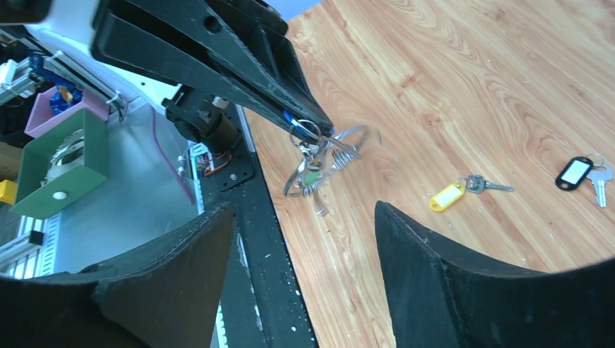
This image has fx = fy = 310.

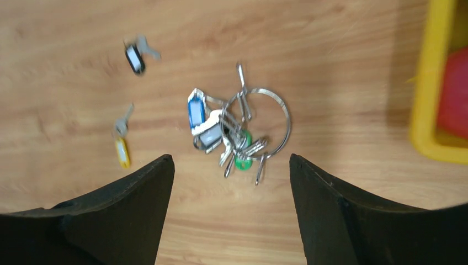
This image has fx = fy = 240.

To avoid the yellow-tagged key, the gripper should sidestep right.
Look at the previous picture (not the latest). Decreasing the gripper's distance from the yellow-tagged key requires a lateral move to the right.
